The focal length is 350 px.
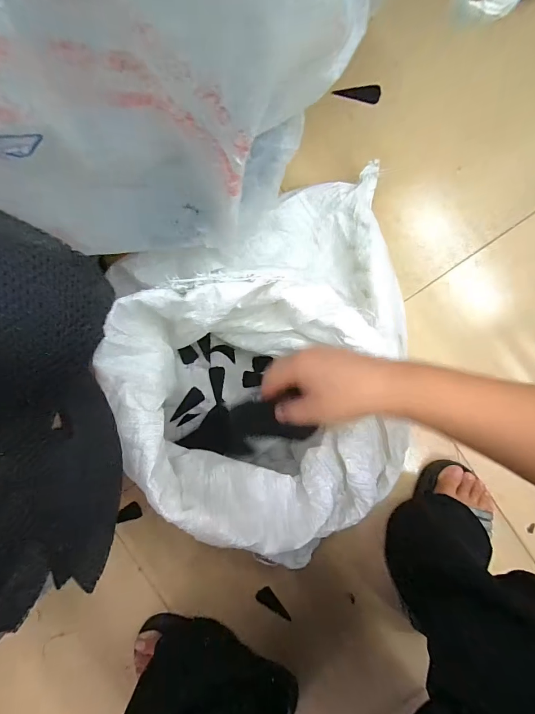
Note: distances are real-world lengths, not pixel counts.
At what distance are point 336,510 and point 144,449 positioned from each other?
233 mm

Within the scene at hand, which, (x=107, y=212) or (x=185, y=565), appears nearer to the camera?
(x=107, y=212)

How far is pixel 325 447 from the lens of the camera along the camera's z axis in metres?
0.392

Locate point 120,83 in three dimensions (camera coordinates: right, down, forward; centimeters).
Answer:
(-8.6, -16.0, 20.5)

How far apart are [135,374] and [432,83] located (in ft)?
1.942

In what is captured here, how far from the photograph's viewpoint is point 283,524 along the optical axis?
359 mm

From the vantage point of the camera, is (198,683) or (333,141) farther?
(333,141)

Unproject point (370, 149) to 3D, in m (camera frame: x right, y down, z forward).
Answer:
(0.162, -0.329, 0.560)

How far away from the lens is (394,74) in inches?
20.88

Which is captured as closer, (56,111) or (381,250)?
(56,111)

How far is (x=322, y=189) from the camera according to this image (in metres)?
0.491

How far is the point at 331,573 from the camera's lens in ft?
1.763

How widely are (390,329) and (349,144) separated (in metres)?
0.311

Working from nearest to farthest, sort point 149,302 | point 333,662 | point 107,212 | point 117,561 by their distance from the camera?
point 107,212
point 149,302
point 333,662
point 117,561

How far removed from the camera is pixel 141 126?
236mm

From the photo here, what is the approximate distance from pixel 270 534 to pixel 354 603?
285mm

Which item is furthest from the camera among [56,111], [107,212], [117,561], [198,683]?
[117,561]

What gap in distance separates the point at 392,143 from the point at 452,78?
0.111m

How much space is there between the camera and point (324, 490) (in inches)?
14.96

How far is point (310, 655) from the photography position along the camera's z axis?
1.712ft

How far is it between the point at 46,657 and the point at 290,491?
0.474m

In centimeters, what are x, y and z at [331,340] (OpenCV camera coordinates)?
(7.3, -1.9, 39.9)

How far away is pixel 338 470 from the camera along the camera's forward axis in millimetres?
392
